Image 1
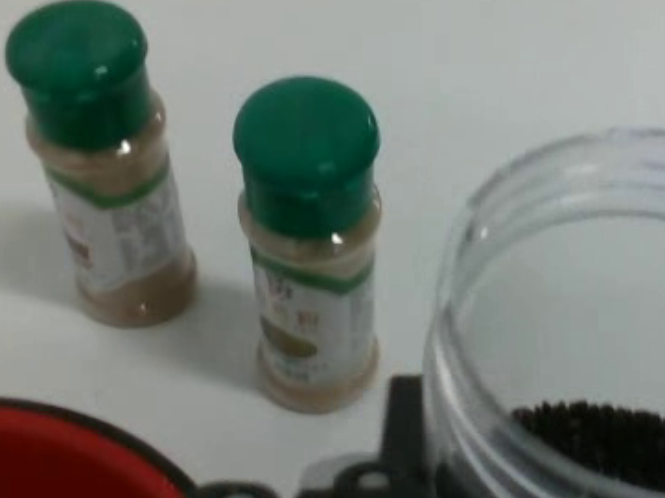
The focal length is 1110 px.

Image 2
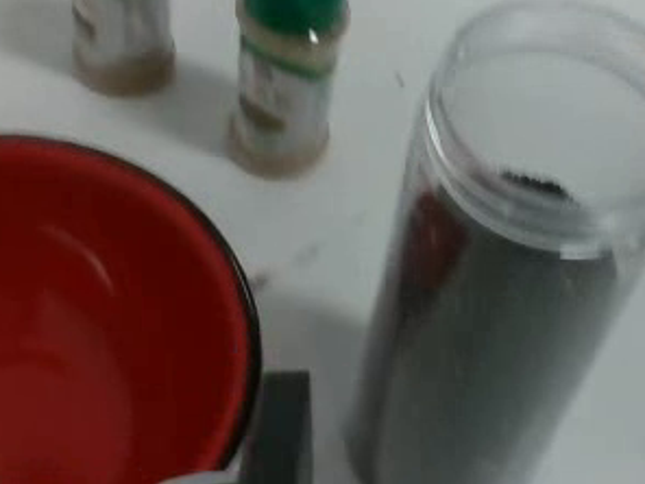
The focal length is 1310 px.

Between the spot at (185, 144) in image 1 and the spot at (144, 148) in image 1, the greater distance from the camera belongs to the spot at (185, 144) in image 1.
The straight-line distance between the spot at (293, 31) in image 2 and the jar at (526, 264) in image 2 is 16.2 cm.
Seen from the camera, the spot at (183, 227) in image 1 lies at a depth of 36.1 cm.
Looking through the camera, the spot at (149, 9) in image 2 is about 47.6 cm away.
